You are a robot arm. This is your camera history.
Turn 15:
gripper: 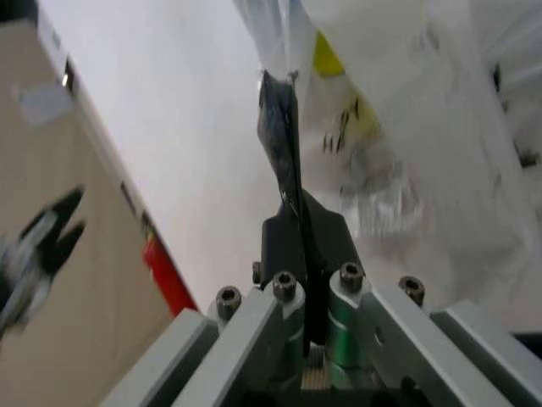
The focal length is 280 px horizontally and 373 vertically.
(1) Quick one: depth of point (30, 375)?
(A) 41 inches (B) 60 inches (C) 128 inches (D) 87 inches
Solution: B
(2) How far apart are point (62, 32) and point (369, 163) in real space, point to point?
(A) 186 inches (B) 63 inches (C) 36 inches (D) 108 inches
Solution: C
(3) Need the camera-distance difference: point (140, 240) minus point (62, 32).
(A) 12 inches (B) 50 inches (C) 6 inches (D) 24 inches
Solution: B
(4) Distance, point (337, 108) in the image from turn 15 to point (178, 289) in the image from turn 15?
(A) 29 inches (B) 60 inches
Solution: A
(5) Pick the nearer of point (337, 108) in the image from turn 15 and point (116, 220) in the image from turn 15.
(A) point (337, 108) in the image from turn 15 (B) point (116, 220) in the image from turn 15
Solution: A
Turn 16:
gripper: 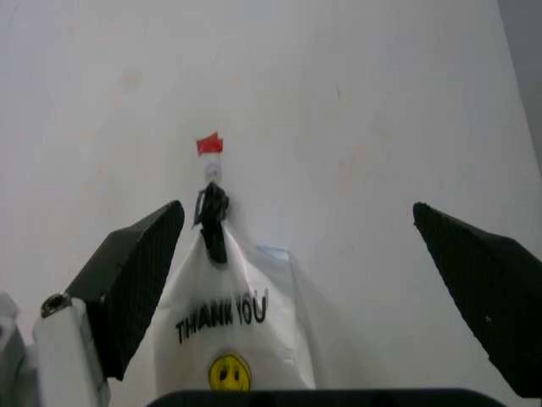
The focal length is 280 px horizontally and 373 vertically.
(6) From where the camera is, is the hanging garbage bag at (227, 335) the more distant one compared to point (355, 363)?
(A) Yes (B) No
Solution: A
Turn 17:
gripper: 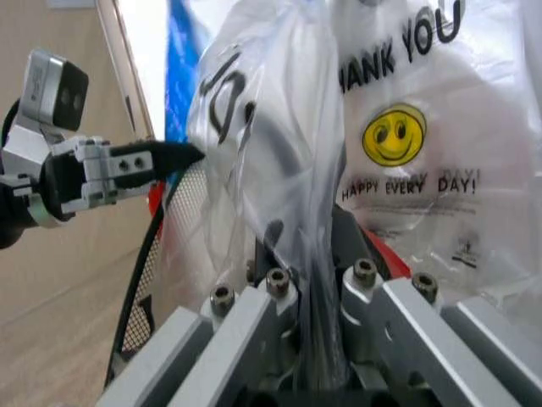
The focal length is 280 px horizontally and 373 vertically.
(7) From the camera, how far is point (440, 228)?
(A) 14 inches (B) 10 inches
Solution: A
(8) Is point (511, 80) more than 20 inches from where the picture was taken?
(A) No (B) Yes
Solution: A
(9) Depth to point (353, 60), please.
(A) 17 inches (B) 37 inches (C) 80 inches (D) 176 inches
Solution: A
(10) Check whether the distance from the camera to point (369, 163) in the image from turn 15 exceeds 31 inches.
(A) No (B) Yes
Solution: A
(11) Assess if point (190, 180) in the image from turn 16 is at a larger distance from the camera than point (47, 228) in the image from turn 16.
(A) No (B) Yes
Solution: A
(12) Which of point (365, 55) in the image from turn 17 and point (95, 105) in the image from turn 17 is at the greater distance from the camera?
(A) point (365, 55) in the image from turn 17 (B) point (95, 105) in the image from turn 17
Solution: B
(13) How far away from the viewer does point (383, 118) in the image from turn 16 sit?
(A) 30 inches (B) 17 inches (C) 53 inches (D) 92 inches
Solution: B
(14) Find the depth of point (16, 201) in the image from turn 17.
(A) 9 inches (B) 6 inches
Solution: A
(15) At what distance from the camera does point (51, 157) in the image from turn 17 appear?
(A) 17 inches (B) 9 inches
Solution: B
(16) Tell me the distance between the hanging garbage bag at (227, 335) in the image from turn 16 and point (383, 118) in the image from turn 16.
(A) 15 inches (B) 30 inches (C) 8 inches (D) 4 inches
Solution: A
